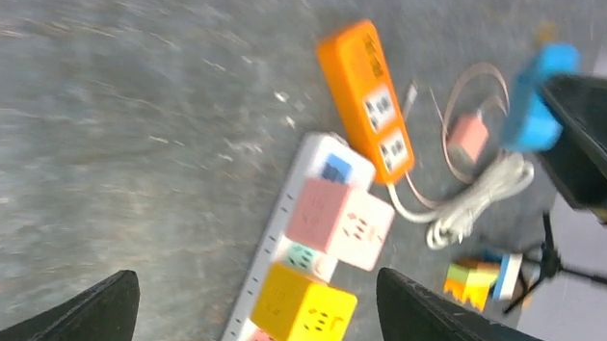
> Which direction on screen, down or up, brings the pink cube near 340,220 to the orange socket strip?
up
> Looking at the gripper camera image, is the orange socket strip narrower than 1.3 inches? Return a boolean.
false
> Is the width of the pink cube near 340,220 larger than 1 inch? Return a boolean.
true
